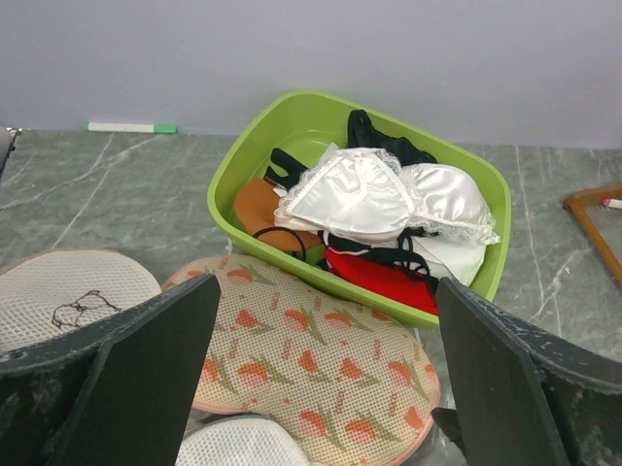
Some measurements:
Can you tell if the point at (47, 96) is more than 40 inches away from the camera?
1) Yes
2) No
2
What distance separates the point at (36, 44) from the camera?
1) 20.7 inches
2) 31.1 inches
1
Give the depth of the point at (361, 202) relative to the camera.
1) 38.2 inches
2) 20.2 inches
2
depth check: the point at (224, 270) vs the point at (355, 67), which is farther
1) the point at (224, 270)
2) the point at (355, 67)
2
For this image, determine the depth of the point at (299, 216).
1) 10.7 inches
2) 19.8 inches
2
